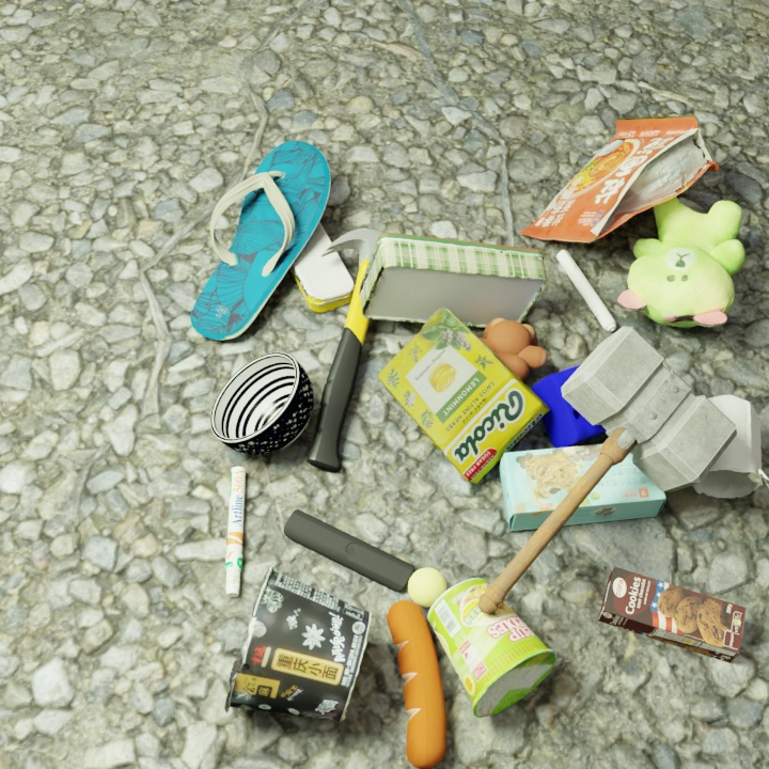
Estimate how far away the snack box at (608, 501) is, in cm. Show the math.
Edge pixels: (503, 513), (666, 495)
Physical size ≈ 18.0 cm
Apparent size = √((666 − 503)² + (513 − 495)²) = 164 px
Focal length ≈ 980 px
Distance from the camera = focal length × physical size ÷ apparent size = 980 × 18.0 ÷ 164 = 107.6 cm
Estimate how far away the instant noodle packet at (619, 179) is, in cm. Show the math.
Edge pixels: (520, 233), (700, 133)
Physical size ≈ 26.8 cm
Apparent size = √((700 − 520)² + (233 − 133)²) = 206 px
Distance from the camera = focal length × physical size ÷ apparent size = 980 × 26.8 ÷ 206 = 127.5 cm
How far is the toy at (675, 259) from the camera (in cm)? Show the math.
Edge pixels: (679, 199), (679, 327)
Physical size ≈ 16.0 cm
Apparent size = 327 − 199 = 128 px
Distance from the camera = focal length × physical size ÷ apparent size = 980 × 16.0 ÷ 128 = 122.5 cm
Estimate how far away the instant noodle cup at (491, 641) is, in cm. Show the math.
Edge pixels: (463, 581), (522, 699)
Physical size ≈ 13.0 cm
Apparent size = √((522 − 463)² + (699 − 581)²) = 132 px
Distance from the camera = focal length × physical size ÷ apparent size = 980 × 13.0 ÷ 132 = 96.5 cm
